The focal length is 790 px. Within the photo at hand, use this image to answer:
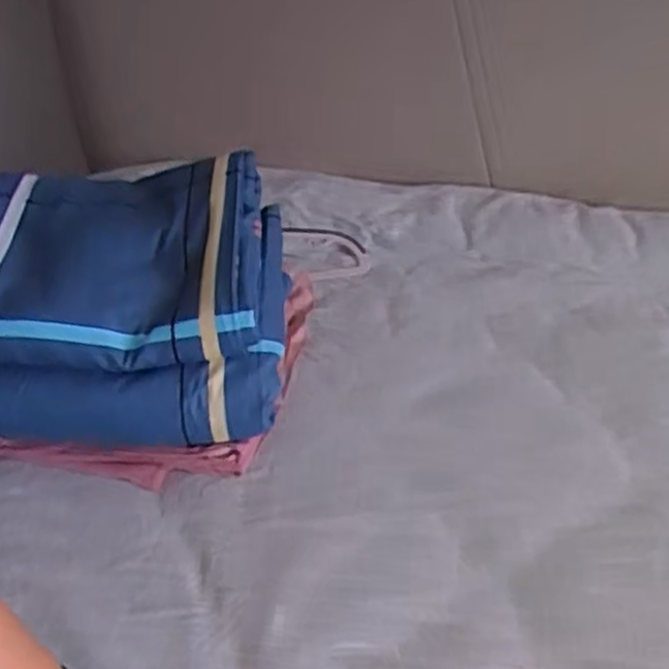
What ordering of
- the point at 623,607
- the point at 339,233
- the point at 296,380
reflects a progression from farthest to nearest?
the point at 339,233 → the point at 296,380 → the point at 623,607

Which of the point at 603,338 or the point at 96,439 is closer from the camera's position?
the point at 96,439

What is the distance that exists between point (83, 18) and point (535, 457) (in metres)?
0.909

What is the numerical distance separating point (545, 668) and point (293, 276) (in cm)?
56.8

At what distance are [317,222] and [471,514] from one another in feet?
1.563

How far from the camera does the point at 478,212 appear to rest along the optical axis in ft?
3.291

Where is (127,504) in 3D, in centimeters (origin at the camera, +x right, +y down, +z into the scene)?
(-20.1, 16.5, 75.0)

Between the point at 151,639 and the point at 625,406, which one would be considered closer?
the point at 151,639

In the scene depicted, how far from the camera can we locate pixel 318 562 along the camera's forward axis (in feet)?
2.255

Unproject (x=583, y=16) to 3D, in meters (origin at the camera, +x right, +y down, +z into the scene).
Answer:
(0.223, -0.283, 0.731)

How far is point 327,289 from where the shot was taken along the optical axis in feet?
3.248

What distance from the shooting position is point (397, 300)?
959 mm

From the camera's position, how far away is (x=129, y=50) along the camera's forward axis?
3.811 ft

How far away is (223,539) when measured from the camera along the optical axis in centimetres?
71.6

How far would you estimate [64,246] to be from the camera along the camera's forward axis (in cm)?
83.8

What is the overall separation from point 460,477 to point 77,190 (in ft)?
1.709

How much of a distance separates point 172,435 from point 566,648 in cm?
40.2

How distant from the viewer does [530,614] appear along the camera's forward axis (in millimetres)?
636

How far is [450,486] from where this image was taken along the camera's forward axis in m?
0.738

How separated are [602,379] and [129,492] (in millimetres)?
508

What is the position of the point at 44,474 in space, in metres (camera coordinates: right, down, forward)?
(-0.294, 0.142, 0.786)

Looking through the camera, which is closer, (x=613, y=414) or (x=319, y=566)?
(x=319, y=566)

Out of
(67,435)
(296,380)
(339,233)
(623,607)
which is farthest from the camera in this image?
(339,233)
